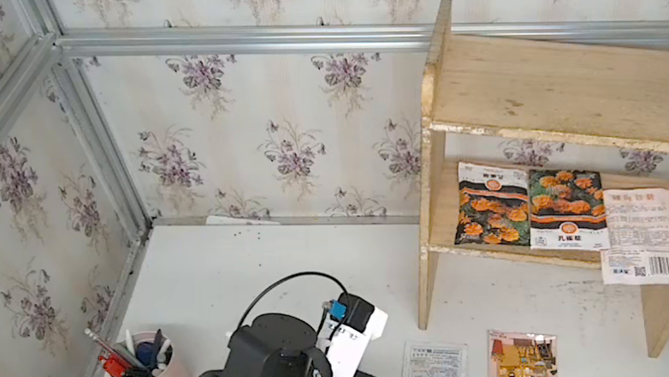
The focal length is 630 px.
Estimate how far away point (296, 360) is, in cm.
51.6
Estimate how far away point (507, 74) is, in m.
0.81
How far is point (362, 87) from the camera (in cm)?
106.1
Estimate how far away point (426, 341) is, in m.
1.05
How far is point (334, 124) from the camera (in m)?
1.11
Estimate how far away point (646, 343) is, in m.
1.05
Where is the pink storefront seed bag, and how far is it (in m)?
(522, 369), 1.011 m
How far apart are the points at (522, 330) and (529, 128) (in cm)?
42.7
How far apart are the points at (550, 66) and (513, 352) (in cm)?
45.3
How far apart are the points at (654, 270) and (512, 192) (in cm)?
23.9
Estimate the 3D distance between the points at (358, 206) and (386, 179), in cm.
9.0
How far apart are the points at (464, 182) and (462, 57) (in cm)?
20.6
